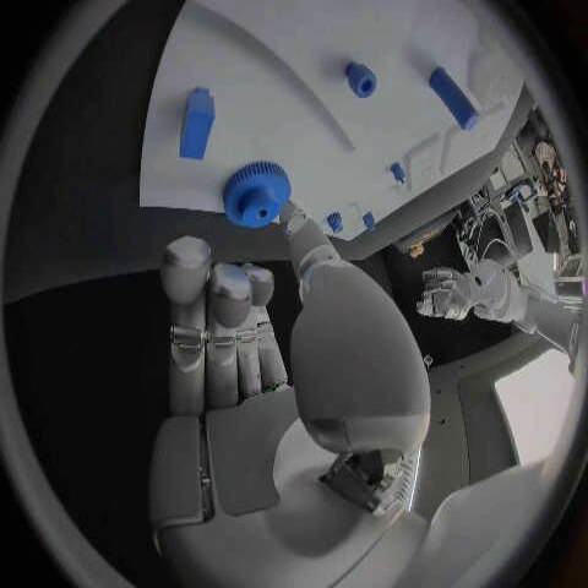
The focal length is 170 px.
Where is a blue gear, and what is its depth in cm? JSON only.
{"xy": [256, 195], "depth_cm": 11.7}
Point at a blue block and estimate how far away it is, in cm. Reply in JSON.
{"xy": [199, 131], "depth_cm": 5.2}
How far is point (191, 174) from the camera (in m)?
0.095
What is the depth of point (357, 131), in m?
0.103
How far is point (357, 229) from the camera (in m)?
0.324
